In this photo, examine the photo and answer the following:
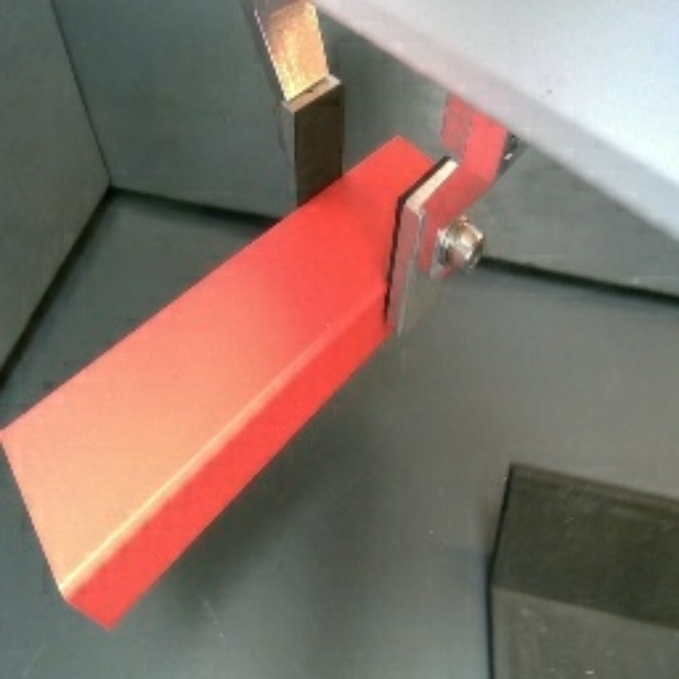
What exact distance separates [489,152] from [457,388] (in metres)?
0.130

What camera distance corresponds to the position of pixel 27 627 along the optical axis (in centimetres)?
16.6

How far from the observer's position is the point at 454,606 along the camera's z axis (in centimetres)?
17.6

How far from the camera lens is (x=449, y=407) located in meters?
0.221

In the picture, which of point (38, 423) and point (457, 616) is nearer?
point (38, 423)

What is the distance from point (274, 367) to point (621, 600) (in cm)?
16.1

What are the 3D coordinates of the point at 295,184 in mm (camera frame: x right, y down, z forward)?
(-14, -45, 158)

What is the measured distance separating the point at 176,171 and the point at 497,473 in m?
0.240

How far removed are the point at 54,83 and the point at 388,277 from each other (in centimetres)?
25.2

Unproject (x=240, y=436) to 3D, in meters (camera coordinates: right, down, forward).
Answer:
(-0.026, 0.020, 0.119)

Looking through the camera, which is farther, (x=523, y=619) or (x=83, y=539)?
(x=523, y=619)

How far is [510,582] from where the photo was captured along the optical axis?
0.173 m

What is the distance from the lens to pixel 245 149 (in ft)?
0.879

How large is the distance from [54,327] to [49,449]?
0.493 ft

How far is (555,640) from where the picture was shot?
0.541ft

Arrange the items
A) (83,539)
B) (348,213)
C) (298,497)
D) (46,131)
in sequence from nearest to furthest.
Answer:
(83,539) → (348,213) → (298,497) → (46,131)

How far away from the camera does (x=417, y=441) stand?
0.693ft

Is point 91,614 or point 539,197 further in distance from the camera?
point 539,197

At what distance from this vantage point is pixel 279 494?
0.643 ft

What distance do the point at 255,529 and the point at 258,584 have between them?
1.8cm

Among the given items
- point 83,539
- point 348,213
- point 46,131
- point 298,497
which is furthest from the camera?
point 46,131

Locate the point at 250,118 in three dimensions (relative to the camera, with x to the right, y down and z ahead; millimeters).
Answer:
(-52, -108, 265)

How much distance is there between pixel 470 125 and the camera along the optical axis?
0.116 metres
